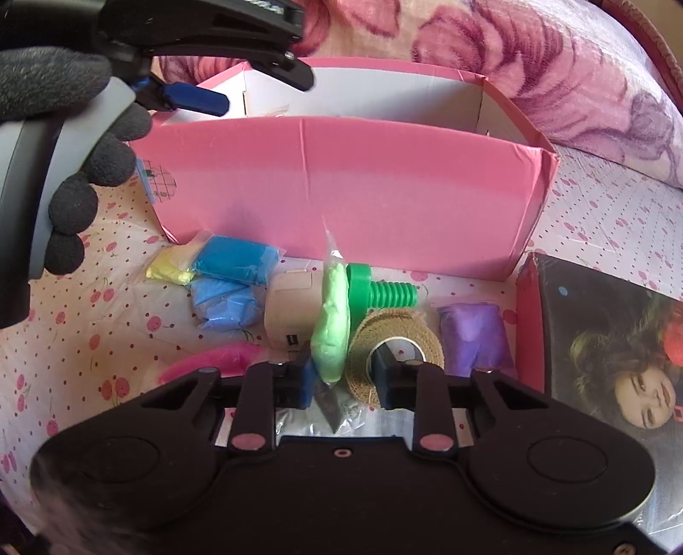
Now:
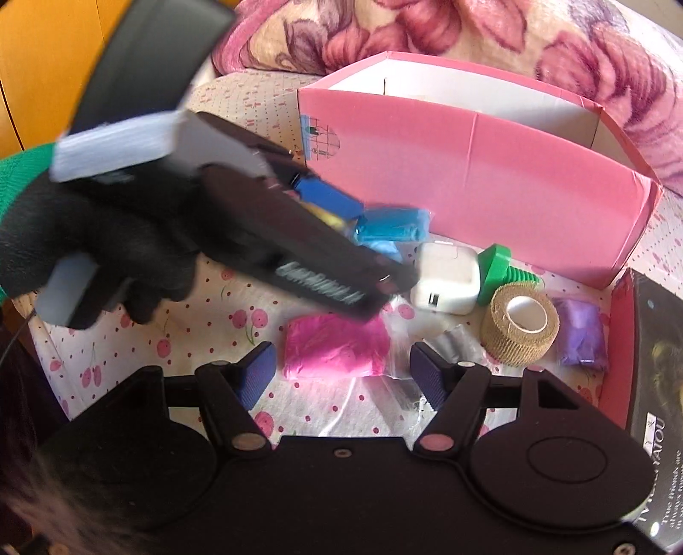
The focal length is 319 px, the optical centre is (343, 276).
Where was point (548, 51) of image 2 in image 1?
[424, 29]
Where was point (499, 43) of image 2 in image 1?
[370, 30]
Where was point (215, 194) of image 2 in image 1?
moved
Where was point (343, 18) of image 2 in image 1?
hidden
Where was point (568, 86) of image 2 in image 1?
[450, 62]
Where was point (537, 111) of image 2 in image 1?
[412, 95]
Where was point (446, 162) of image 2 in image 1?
[283, 180]
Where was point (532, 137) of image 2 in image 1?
[374, 130]
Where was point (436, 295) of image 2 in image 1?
[294, 335]
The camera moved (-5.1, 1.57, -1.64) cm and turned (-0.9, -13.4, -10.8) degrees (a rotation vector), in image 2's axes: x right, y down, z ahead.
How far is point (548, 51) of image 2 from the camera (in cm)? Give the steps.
Same point in image 1: (424, 29)
Lens distortion: too large to triangulate
Depth: about 30.2 cm
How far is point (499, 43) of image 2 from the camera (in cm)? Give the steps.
Same point in image 1: (370, 30)
Lens distortion: too large to triangulate
Depth: about 34.2 cm
